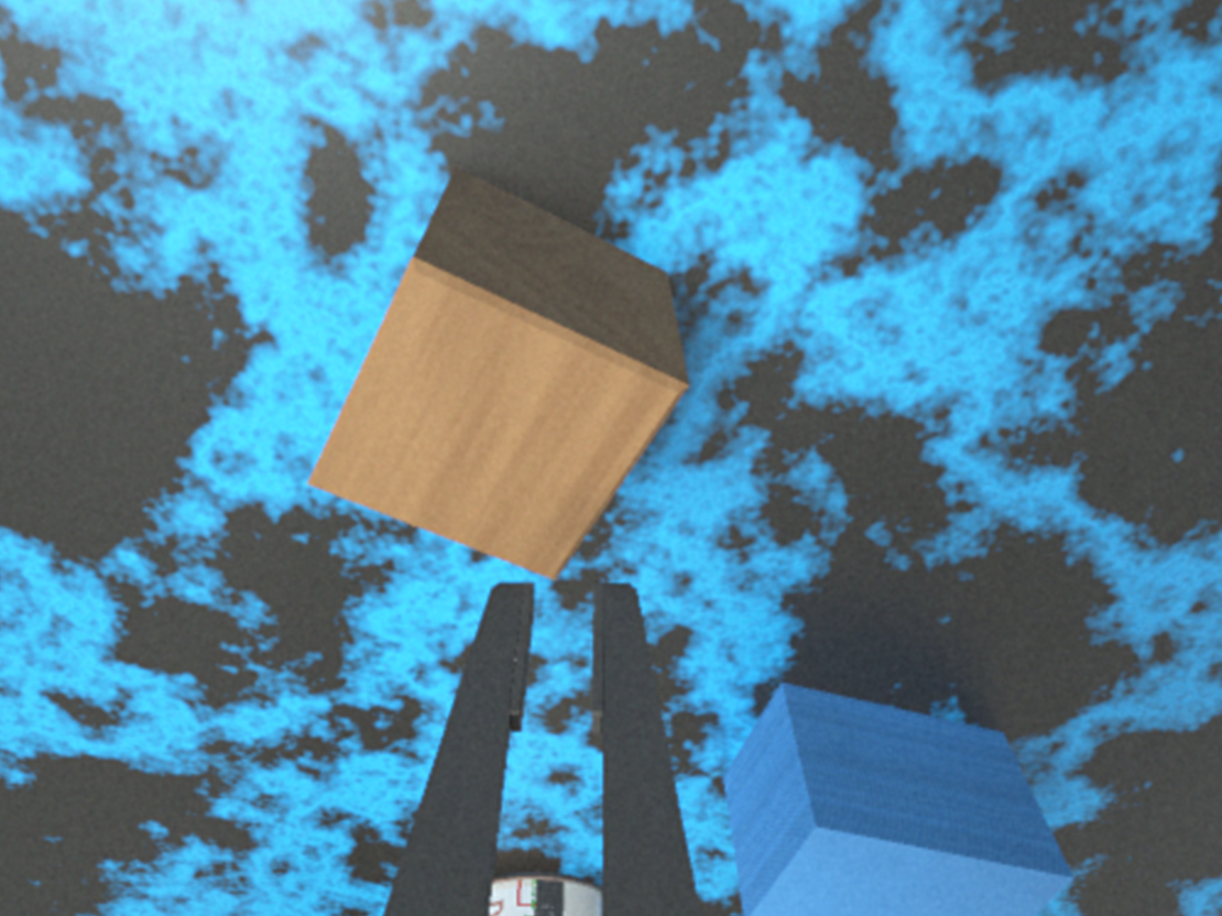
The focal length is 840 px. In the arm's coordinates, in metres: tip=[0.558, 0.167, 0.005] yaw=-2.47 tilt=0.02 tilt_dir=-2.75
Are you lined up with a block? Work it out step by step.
Block: at (887, 829)
Going straight down, the gripper lands at: (568, 476)
Gap right in the picture ≈ 0.079 m
Gap up in the picture ≈ -0.120 m
Picture right, in the arm's axes = (cos(yaw), sin(yaw)) = (cos(-2.47), sin(-2.47)) = (-0.783, -0.622)
Picture up, in the arm's axes = (-sin(yaw), cos(yaw)) = (0.622, -0.783)
Move = gap right * picture right + gap up * picture up = 0.079 * (-0.783, -0.622) + (-0.120) * (0.622, -0.783) = (-0.136, 0.045) m
Target = tip + move = (0.558, 0.167) + (-0.136, 0.045) = (0.422, 0.212) m
Length of the move = sqrt((-0.136)^2 + 0.045^2) = 0.143 m
Lined up (within 0.02 m)? 0.143 >= 0.02, so no
